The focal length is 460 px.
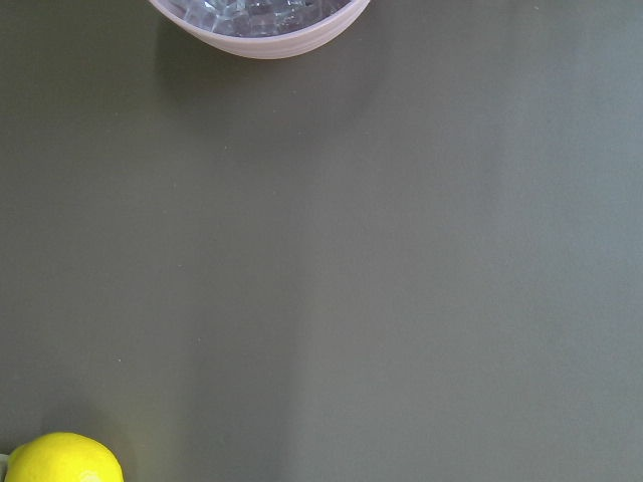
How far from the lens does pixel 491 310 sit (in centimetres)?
37.0

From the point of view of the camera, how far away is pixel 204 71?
0.401m

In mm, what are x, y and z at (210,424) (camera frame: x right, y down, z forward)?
(-92, 152, 381)

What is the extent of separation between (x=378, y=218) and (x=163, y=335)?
0.204m

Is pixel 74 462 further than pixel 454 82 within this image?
No

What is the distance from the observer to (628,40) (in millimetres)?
376

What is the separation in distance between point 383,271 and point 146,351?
209mm

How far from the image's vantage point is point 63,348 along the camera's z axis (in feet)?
1.294

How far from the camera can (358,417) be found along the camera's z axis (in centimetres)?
37.2

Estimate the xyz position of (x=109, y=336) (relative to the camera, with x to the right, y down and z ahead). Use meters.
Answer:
(-0.180, 0.082, 0.392)

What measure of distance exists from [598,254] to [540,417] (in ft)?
0.445

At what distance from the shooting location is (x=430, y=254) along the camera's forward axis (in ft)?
1.234

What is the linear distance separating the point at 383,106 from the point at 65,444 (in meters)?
0.362

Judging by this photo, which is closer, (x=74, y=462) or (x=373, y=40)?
(x=74, y=462)

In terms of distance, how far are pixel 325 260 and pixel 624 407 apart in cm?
25.8

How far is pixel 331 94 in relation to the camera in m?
0.392

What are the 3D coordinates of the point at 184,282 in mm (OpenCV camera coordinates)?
(-116, 36, 390)

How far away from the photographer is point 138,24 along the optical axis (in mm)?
409

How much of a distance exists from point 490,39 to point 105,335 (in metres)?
0.406

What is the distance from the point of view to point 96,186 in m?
0.402
